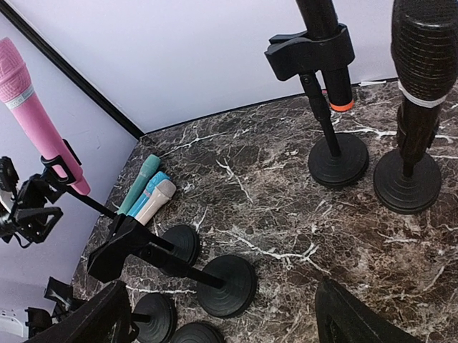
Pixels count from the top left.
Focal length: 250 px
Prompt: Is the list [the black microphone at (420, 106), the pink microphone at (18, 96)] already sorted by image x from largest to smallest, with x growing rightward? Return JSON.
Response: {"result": "yes"}

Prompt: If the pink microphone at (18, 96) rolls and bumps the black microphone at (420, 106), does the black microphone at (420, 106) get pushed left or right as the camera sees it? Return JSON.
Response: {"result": "right"}

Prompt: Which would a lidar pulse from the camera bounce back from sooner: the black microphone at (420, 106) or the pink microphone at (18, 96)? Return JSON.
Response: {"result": "the black microphone"}

